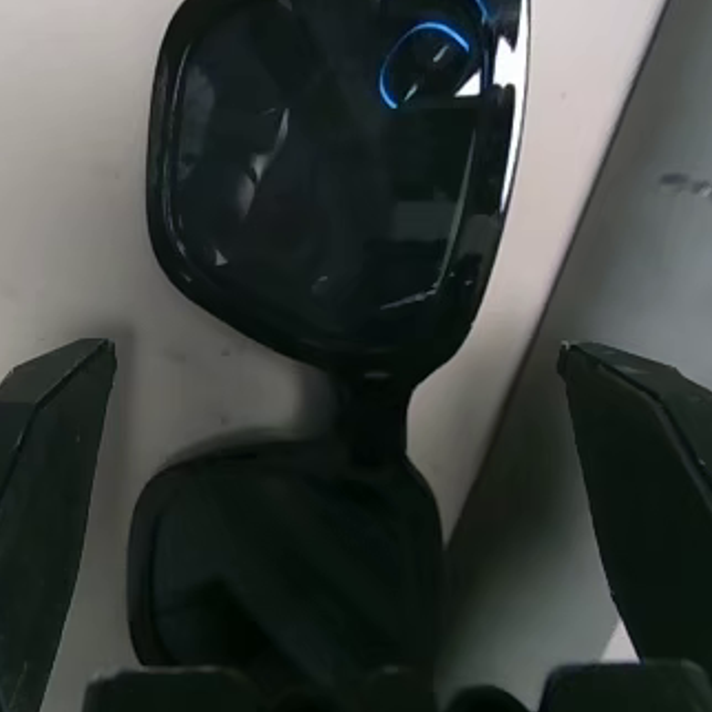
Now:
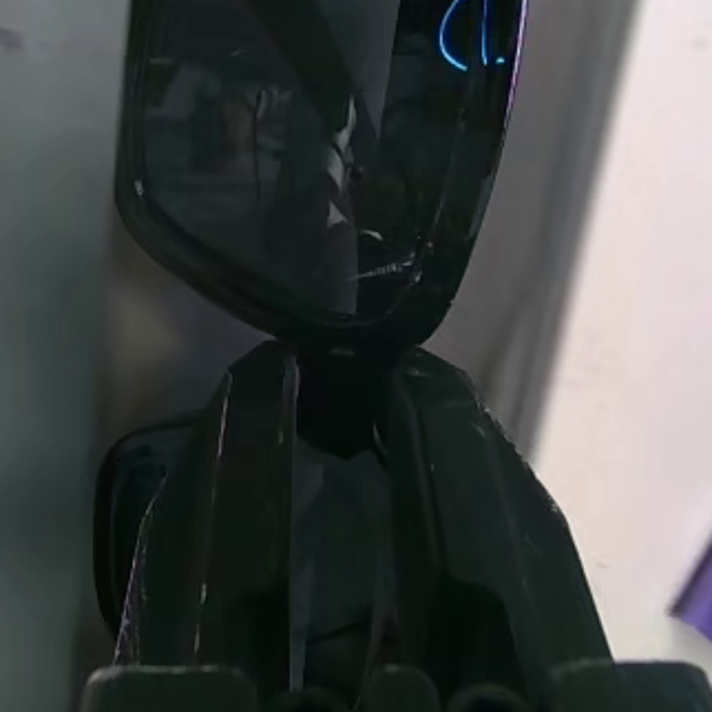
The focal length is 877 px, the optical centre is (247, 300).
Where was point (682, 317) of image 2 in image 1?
out of view
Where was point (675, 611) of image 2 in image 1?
out of view
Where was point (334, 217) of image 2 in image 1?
moved
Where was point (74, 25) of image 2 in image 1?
out of view
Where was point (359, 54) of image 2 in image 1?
moved
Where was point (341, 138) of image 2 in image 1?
moved
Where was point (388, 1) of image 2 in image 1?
moved
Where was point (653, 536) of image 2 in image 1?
out of view
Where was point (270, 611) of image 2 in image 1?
on the gripper
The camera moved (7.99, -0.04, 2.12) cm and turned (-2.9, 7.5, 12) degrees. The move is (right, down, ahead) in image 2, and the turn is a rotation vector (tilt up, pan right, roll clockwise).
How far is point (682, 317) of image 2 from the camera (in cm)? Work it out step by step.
In image 1: out of view, so can't triangulate
Estimated depth ≈ 21.3 cm
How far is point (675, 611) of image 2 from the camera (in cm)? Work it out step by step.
In image 1: out of view, so can't triangulate
Estimated depth ≈ 24.4 cm
